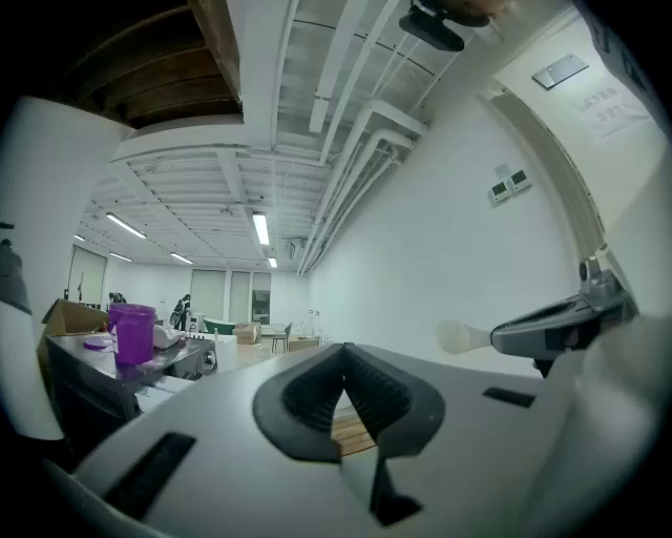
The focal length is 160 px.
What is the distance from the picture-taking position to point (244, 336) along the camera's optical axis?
4154 millimetres

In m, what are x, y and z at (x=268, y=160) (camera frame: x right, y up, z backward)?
(-0.824, 1.231, -1.529)

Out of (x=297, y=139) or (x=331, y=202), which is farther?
(x=331, y=202)

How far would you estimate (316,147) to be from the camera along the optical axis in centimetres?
140.4

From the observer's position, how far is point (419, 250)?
103.6cm

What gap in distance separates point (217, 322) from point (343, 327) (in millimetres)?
4510

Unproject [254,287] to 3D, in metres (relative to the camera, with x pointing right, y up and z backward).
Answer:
(-2.665, -0.634, -4.579)

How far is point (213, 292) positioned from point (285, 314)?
250.5 cm

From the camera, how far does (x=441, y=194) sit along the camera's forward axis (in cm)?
83.4

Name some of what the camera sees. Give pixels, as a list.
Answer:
- purple container (133, 331)

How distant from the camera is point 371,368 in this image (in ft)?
0.249

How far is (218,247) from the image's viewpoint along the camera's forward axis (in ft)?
12.246

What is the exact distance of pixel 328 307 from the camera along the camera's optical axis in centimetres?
316.7

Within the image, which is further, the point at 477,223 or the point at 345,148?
the point at 345,148

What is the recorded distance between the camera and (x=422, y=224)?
1005mm

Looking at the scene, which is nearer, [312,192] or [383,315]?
[383,315]

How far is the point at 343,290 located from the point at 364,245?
892mm

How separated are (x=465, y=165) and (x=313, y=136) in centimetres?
114.9
